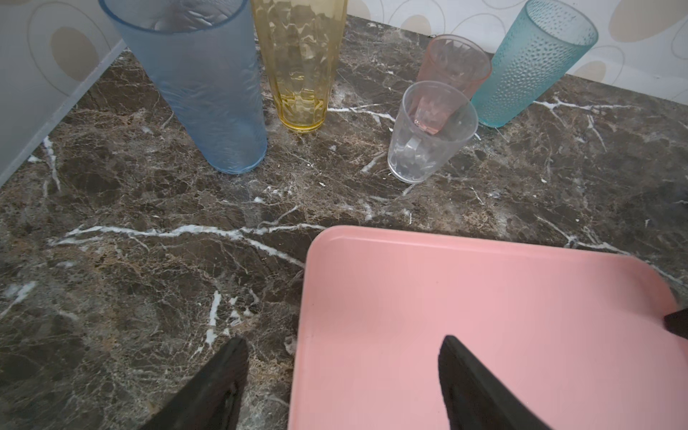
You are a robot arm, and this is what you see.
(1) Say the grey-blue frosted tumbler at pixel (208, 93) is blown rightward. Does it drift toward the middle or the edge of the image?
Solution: the middle
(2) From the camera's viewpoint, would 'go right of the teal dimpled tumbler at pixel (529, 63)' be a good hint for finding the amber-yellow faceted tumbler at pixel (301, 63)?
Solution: no
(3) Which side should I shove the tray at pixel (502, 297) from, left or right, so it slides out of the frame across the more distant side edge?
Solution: right
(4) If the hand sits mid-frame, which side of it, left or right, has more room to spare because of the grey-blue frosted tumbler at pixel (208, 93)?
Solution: right
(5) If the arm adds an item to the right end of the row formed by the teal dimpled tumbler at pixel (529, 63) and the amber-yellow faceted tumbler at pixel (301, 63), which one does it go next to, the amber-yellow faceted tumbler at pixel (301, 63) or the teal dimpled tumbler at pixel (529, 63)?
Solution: the teal dimpled tumbler
